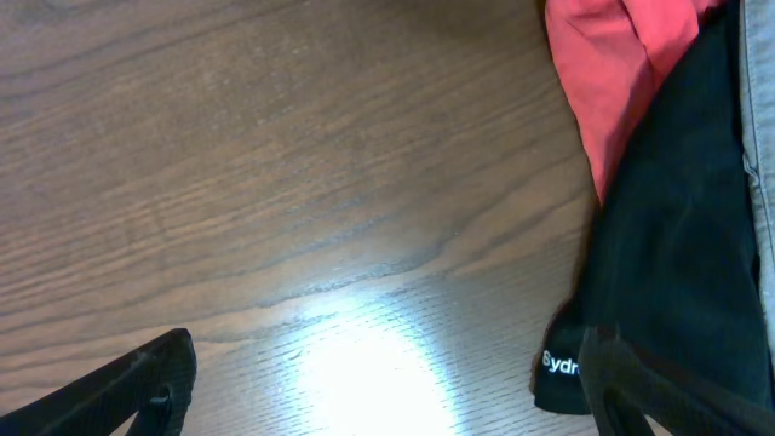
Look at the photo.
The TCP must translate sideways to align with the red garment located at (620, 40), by 0.13 metres to the right.
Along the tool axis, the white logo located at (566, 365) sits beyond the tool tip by 0.12 metres.
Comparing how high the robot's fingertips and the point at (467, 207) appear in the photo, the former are lower.
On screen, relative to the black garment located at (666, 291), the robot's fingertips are lower.
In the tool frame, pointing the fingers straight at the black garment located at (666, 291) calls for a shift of 0.17 metres to the right and 0.07 metres down.
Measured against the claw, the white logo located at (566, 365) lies right.
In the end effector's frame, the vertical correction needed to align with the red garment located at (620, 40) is 0.07 metres up.
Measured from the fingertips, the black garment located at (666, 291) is 0.22 metres away.
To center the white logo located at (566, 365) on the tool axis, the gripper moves 0.12 metres to the right and 0.12 metres down.
